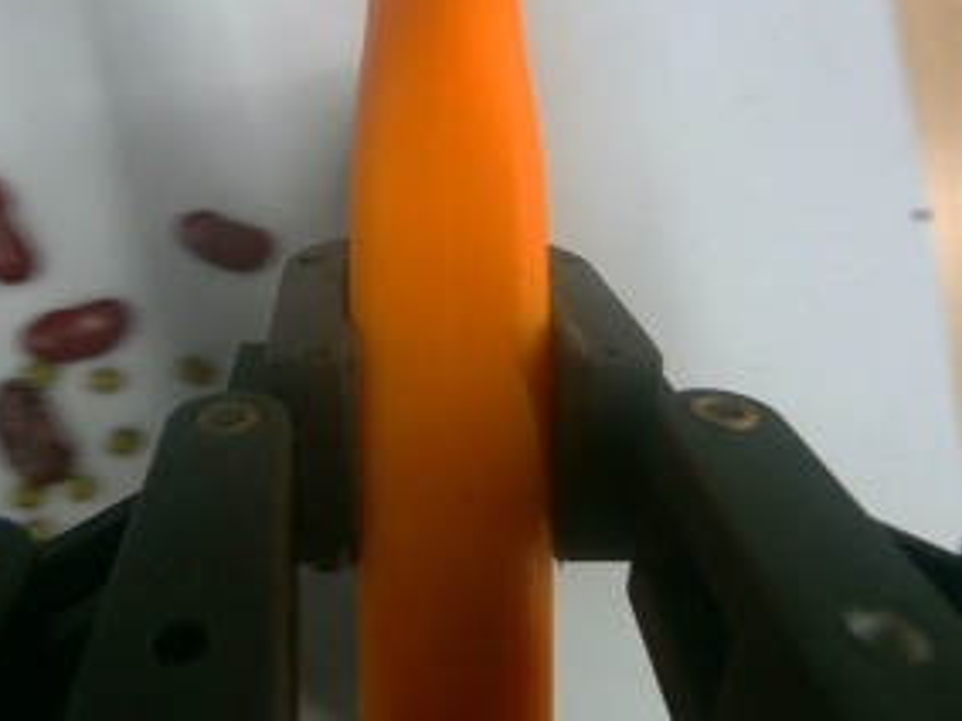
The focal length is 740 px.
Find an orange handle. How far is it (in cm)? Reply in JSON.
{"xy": [450, 219], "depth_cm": 6.9}
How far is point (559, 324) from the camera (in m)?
0.074
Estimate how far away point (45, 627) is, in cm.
6.1
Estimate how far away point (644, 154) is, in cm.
17.6
